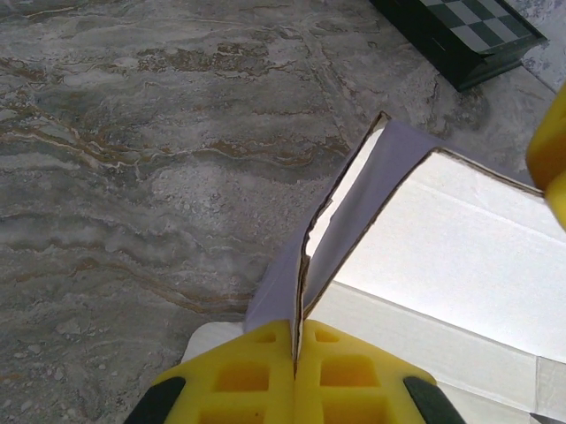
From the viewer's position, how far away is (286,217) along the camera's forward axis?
0.246 meters

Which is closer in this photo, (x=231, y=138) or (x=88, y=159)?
(x=88, y=159)

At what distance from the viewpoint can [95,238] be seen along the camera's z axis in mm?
198

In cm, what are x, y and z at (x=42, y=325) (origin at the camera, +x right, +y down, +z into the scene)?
(-12.2, 5.6, 17.0)

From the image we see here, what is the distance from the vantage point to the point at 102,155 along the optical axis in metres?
0.224

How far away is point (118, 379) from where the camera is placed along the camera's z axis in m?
0.170

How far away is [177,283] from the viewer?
20.1 centimetres

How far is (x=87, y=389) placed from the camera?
0.164 meters

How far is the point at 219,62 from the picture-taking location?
301mm

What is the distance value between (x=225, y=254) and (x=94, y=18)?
0.227 metres

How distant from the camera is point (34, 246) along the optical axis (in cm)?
18.6

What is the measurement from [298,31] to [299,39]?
13 mm

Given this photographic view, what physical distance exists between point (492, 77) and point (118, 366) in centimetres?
51.1

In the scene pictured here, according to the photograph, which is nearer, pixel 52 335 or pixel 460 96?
pixel 52 335

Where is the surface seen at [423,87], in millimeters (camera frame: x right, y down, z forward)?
(152, -141, 387)

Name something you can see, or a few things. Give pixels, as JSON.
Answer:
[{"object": "paper box", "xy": [460, 256]}]

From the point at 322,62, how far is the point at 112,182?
0.236 m

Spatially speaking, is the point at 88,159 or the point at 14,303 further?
the point at 88,159
